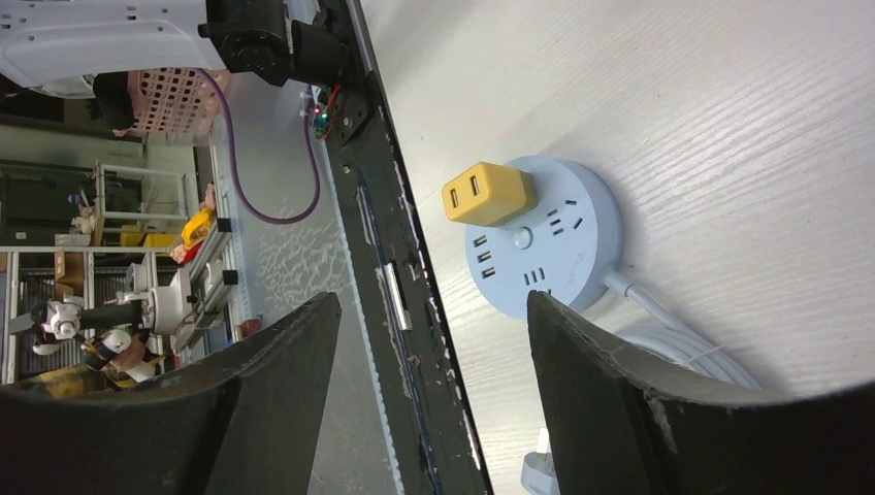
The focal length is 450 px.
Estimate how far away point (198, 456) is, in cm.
6.3
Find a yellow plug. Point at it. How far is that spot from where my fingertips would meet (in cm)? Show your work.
Where the fingertips would meet: pixel (430, 299), depth ≈ 15.0 cm
Yellow plug: pixel (490, 196), depth ≈ 25.5 cm
Ahead = object depth - fingertip depth = 25.5 - 15.0 = 10.5 cm
Right of the fingertips ≈ 3.3 cm
Down from the fingertips ≈ -4.7 cm
Distance = √(ahead² + right² + down²) = √(10.5² + 3.3² + (-4.7)²) = 12.0 cm
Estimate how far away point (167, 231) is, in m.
4.353
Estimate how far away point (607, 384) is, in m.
0.080
